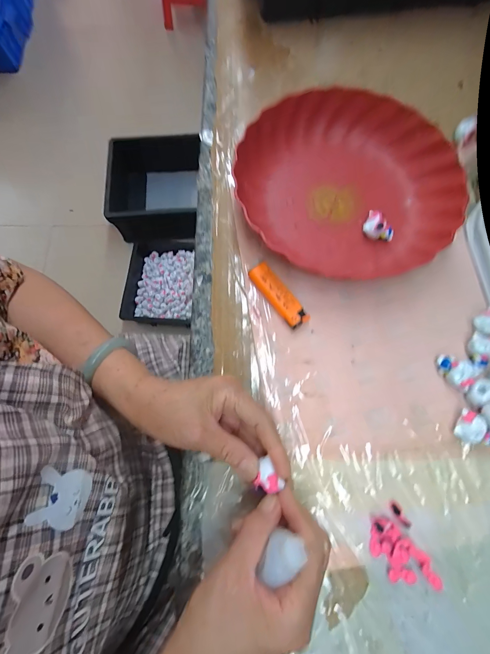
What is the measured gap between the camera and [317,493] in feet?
0.846

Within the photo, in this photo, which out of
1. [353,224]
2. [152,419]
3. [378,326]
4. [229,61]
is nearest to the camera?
[152,419]

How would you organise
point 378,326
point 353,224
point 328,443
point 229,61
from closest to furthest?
point 328,443, point 378,326, point 353,224, point 229,61

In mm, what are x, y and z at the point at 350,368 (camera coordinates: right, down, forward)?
(109, 42, 296)

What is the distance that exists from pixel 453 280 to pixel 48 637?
1.389 ft

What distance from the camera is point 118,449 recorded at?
23.2 centimetres

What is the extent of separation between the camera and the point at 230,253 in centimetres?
33.4

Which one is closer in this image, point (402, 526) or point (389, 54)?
point (402, 526)

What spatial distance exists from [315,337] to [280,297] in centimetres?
5.6

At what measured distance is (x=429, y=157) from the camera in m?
0.345

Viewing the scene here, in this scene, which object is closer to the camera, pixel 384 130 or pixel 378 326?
pixel 378 326

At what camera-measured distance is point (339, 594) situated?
0.787ft

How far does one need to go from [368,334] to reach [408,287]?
0.220 ft

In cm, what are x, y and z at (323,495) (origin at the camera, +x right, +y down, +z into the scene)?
(7.0, 15.0, 25.8)

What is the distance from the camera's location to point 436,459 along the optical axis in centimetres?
26.9

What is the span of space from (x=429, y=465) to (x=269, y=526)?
16.8cm

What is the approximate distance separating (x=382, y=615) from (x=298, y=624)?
0.119 m

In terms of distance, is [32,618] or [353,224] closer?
[32,618]

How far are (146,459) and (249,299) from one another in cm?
20.7

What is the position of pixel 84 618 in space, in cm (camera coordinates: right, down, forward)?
(-10.1, 18.4, 18.3)

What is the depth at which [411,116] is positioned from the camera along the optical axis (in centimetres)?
34.6

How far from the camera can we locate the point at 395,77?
462mm

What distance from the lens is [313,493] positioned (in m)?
0.258
